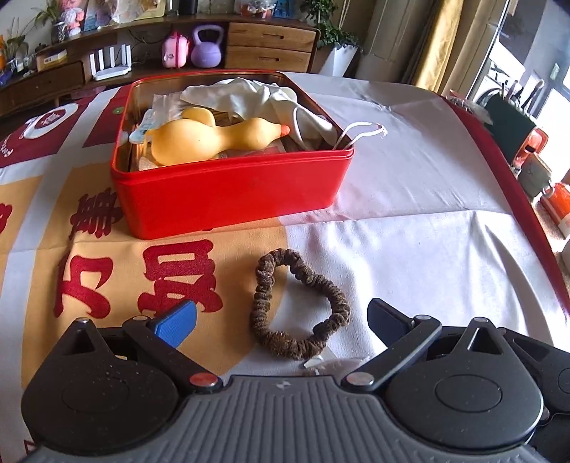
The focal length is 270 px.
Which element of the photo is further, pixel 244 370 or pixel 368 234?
pixel 368 234

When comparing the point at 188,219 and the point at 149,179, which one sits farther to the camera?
the point at 188,219

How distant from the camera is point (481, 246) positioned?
0.24 metres

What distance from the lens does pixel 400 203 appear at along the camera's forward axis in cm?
25.5

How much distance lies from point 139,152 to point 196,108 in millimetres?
63

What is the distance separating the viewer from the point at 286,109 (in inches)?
7.83

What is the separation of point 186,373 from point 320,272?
0.13 meters

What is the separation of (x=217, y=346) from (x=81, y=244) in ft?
0.42

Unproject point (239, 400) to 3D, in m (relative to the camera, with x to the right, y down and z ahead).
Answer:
(-0.009, 0.036, 0.050)

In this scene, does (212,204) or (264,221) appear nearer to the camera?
(212,204)

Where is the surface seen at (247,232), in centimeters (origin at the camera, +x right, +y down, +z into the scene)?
(-2.5, -0.3, 19.2)

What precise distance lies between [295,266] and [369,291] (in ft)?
0.19

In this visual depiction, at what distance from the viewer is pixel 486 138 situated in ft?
1.15

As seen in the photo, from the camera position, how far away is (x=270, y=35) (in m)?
1.12

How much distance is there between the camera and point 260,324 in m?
0.15

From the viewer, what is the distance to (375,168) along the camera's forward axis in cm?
28.6

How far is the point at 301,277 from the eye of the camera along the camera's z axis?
17.1 cm

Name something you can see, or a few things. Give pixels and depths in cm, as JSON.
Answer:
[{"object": "red tin", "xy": [232, 185], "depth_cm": 16.7}, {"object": "tablecloth", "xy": [410, 249], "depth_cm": 21.4}, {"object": "yellow gourd-shaped toy", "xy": [210, 137], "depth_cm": 18.4}, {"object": "brown scrunchie", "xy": [298, 308], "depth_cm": 16.7}, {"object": "pale drawstring pouch", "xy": [249, 96], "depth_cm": 21.1}]
